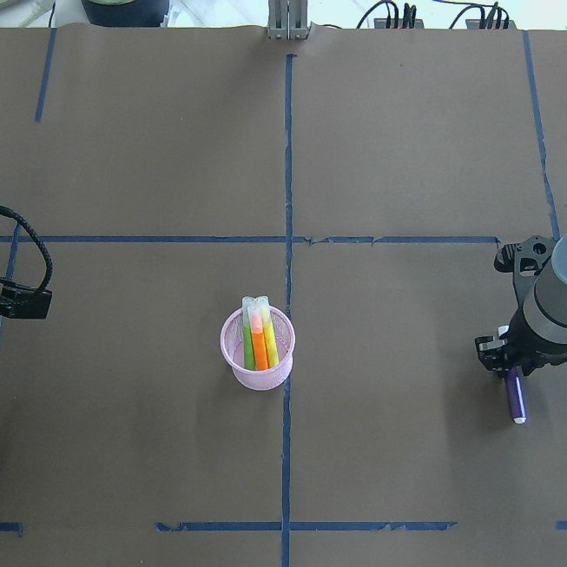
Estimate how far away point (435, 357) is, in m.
0.84
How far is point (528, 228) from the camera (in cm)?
90.6
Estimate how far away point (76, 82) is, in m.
0.99
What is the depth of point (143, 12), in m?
1.12
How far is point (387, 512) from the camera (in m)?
0.76
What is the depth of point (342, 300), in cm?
86.3
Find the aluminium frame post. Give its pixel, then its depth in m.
(286, 19), 0.994 m
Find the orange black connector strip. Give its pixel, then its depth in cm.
(398, 22), 112.2 cm
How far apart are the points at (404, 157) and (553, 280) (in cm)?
44.2
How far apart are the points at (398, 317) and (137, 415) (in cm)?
38.1
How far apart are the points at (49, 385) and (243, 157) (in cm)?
44.1
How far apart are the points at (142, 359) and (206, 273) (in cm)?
15.1
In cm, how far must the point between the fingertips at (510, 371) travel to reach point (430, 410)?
12.4
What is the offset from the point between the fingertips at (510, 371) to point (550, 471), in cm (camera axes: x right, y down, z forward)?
3.8, 12.7, -3.7
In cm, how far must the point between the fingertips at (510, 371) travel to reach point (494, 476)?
14.2
